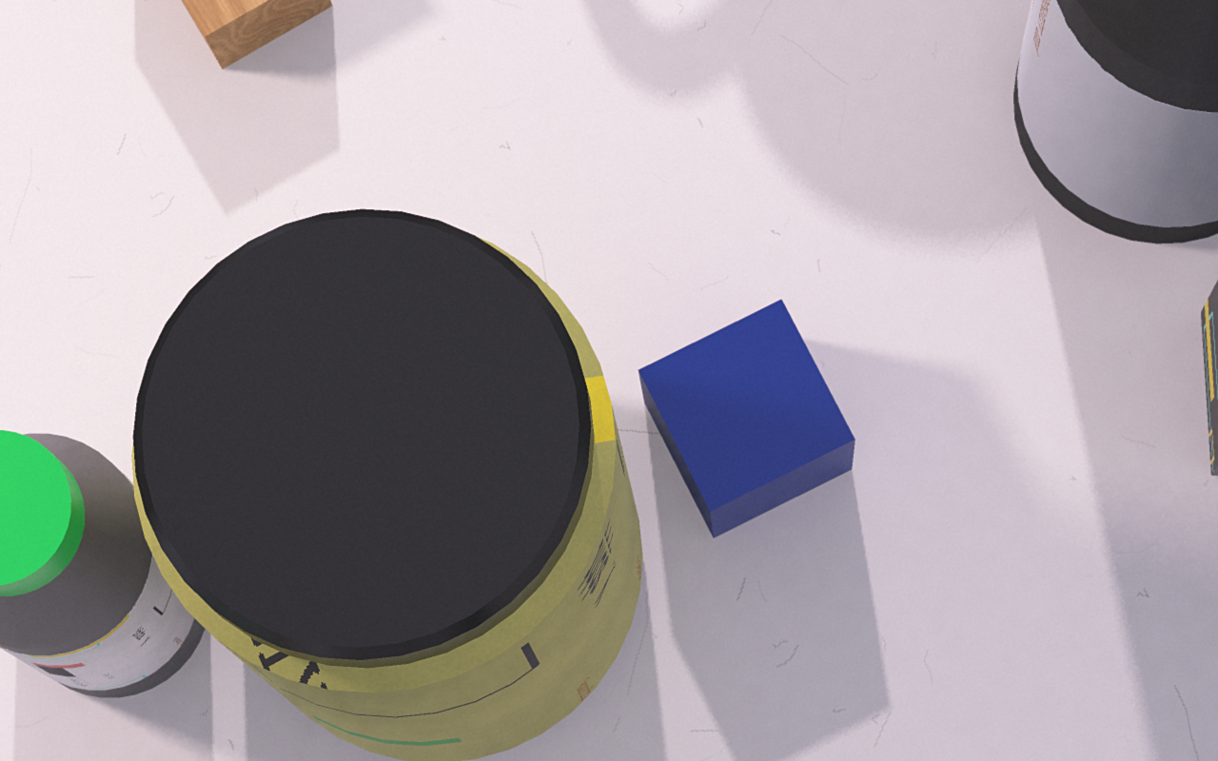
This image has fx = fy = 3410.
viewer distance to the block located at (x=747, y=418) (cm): 72.7
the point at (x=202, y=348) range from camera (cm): 61.5
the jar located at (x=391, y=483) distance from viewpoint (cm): 60.8
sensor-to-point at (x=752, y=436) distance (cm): 72.6
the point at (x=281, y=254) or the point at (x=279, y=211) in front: point at (x=281, y=254)
